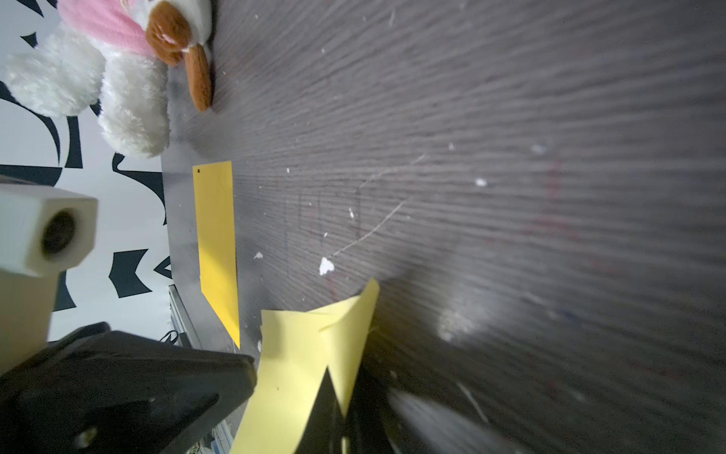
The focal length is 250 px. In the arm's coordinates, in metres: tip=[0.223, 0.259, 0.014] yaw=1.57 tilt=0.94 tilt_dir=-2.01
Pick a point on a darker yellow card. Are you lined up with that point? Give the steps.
Darker yellow card: at (218, 235)
Spot straight below the gripper: (357, 370)
Error right in the image ≈ -0.190 m
Error up in the image ≈ 0.028 m
Image right, in the arm's axes = (cos(yaw), sin(yaw)) = (cos(1.57), sin(1.57)) = (0.001, 1.000)
Image up, in the arm's axes = (-sin(yaw), cos(yaw)) = (-1.000, 0.001)
Move = error right * image right + error up * image up = -0.190 * (0.001, 1.000) + 0.028 * (-1.000, 0.001) = (-0.028, -0.190) m
Goal = tip + move = (0.223, 0.259) + (-0.028, -0.190) = (0.195, 0.069) m
Length of the move = sqrt((-0.028)^2 + (-0.190)^2) = 0.192 m
Lined up (within 0.02 m)? 0.192 >= 0.02, so no
